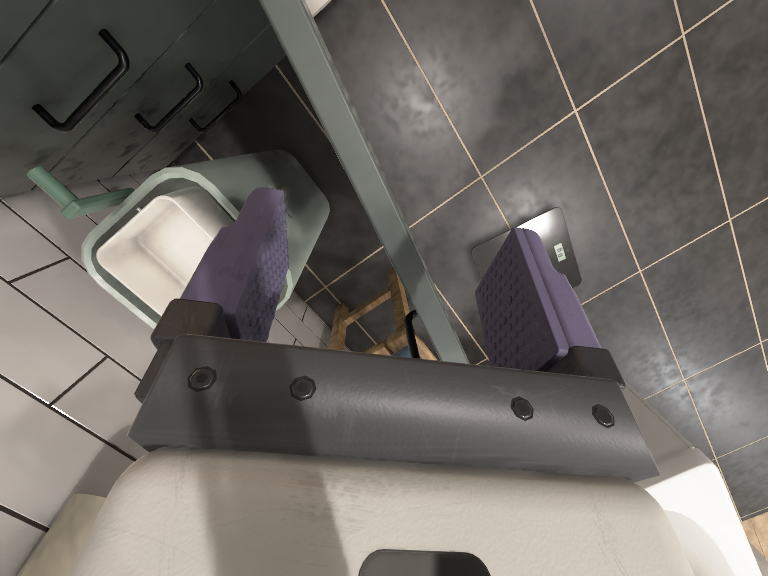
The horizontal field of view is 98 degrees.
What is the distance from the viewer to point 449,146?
949 mm

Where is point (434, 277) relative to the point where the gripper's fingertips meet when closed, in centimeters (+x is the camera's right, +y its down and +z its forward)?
(16.7, -2.0, 98.8)

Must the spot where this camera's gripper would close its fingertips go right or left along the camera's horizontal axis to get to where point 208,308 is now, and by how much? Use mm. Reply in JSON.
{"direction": "left", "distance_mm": 43}

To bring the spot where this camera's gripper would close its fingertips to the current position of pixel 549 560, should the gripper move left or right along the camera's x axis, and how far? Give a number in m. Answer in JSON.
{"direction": "right", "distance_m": 0.022}

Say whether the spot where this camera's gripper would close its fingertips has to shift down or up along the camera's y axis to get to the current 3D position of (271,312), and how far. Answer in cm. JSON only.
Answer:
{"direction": "down", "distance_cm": 2.4}

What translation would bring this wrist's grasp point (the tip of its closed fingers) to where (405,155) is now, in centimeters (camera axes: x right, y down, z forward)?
(5.8, -36.5, 82.3)

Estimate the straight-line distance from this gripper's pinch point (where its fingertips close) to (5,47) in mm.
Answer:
425

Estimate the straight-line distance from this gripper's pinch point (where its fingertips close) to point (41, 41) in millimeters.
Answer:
432

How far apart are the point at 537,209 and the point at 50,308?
1.138 meters

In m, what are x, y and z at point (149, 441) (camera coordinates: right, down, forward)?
(-0.038, 0.025, 0.053)

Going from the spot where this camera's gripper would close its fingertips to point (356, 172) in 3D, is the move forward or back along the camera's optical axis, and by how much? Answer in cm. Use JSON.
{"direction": "forward", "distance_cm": 5.7}

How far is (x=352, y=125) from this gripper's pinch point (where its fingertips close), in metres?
0.088

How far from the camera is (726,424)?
1487 mm

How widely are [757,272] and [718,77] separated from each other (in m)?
0.706

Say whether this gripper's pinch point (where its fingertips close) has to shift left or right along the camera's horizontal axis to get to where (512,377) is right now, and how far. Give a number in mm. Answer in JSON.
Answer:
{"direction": "right", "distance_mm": 24}

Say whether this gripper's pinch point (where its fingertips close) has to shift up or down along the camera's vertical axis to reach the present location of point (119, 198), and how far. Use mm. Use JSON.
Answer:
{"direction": "up", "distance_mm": 101}

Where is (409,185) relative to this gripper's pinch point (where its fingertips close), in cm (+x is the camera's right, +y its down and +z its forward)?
(7.3, -28.9, 85.9)

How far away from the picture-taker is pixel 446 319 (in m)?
0.231

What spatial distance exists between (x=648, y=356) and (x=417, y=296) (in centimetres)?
150.6

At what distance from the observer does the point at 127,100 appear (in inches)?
19.31
